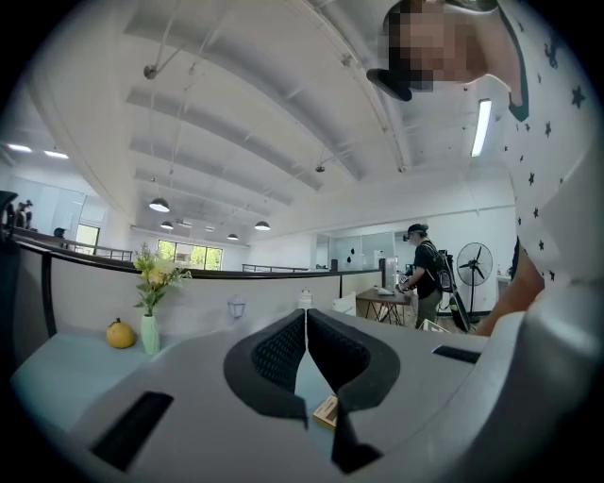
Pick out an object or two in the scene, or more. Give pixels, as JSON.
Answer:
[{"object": "round yellow-orange fruit", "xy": [119, 333]}]

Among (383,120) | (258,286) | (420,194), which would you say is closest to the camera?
(258,286)

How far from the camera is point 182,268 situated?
1.328ft

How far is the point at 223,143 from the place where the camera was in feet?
8.915

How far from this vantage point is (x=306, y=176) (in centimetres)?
422.3

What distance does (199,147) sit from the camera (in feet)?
8.799

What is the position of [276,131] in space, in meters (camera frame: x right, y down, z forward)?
(-0.571, -2.349, 2.588)

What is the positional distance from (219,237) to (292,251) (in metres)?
3.242

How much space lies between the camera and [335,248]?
213.79 inches

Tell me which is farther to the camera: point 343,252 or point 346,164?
point 343,252

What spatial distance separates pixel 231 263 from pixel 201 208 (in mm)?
2684

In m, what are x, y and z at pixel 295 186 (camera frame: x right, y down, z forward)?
(-0.262, -1.859, 4.686)

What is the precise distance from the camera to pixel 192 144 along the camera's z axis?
2.535m

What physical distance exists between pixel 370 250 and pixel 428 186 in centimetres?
270.4

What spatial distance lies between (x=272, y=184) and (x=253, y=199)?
45.37 inches

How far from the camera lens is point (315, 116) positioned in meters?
2.162

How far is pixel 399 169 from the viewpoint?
2976 mm

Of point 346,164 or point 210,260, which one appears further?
point 210,260
